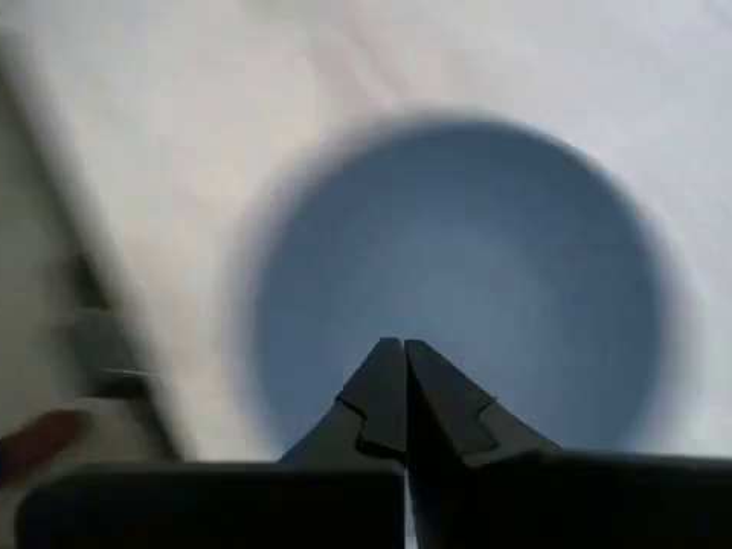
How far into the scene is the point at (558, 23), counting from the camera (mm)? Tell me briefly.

The point at (558, 23) lies at roughly 403 millimeters from the camera.

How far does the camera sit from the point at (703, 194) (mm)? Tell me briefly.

From the viewpoint of this photo, the point at (703, 194) is 348 millimeters away.

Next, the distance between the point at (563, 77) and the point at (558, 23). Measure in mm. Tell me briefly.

The point at (563, 77) and the point at (558, 23) are 55 millimeters apart.

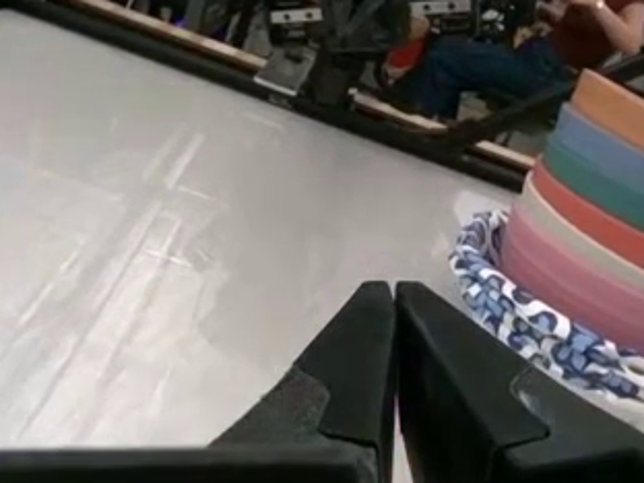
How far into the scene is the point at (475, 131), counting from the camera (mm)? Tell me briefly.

The point at (475, 131) lies at roughly 817 millimeters from the camera.

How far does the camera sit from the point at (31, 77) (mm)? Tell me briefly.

From the viewpoint of this photo, the point at (31, 77) is 625 millimeters away.

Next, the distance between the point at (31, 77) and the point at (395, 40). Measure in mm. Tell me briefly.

The point at (31, 77) and the point at (395, 40) are 344 millimeters apart.

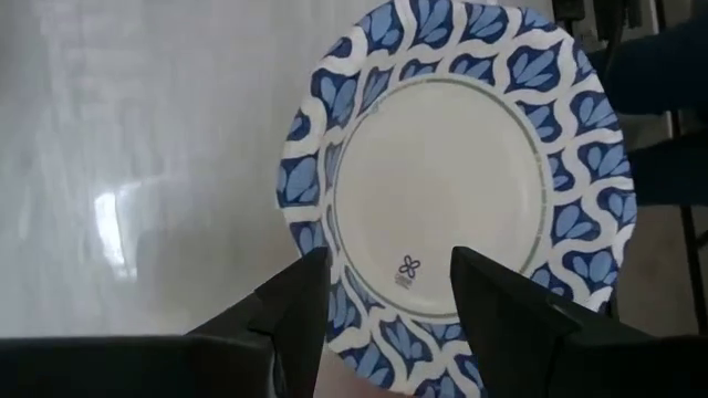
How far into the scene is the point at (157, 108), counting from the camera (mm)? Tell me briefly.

The point at (157, 108) lies at roughly 179 millimeters from the camera.

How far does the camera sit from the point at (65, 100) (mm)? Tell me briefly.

From the viewpoint of this photo, the point at (65, 100) is 165 millimeters away.

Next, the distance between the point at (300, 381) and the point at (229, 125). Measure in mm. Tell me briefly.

The point at (300, 381) and the point at (229, 125) are 151 millimeters apart.

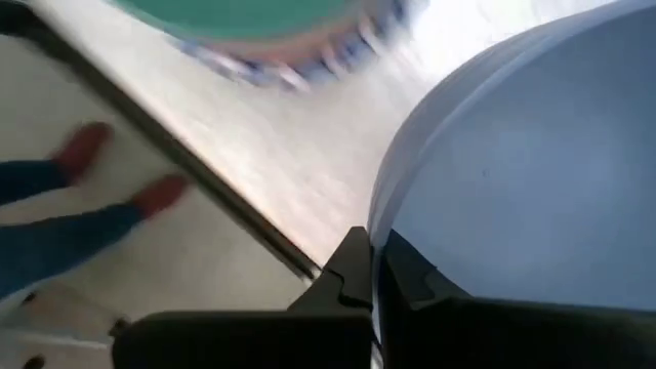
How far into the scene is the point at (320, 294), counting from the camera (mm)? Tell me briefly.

The point at (320, 294) lies at roughly 62 millimeters from the camera.

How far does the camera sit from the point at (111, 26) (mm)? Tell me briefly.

From the viewpoint of this photo, the point at (111, 26) is 240 millimeters away.

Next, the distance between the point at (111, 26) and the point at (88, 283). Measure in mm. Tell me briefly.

The point at (111, 26) and the point at (88, 283) are 1277 millimeters apart.

